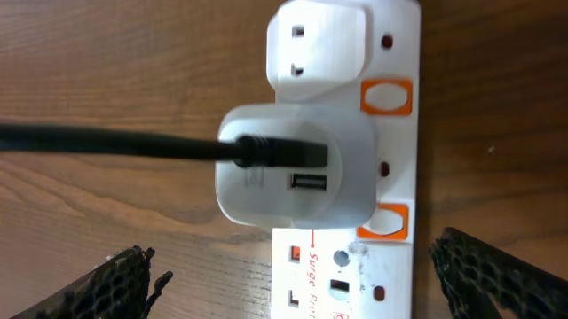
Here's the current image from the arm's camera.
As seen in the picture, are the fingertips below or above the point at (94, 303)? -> Above.
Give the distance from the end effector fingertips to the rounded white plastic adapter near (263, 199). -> Approx. 0.025 m.
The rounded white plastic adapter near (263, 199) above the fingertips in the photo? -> Yes.
